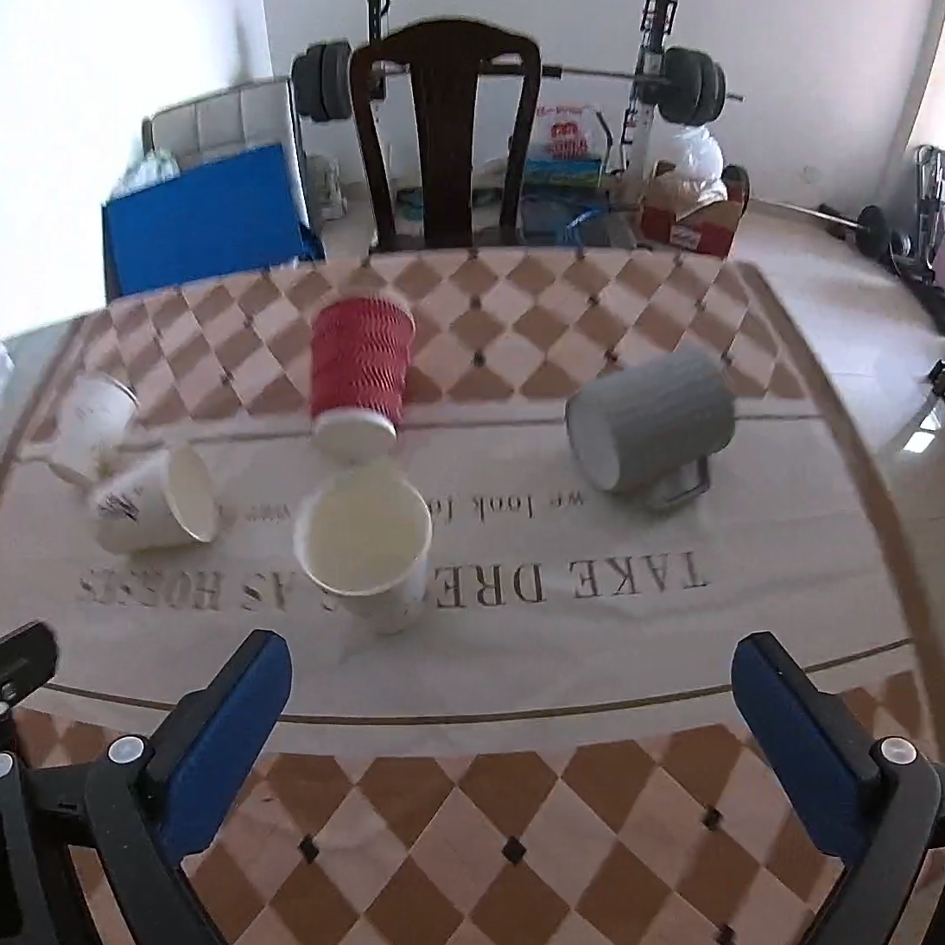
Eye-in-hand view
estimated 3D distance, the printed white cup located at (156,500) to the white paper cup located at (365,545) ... 6.5 inches
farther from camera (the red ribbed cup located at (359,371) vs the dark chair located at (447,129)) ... the dark chair
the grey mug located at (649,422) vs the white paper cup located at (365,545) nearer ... the white paper cup
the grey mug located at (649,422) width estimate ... 5.0 inches
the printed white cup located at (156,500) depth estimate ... 12.2 inches
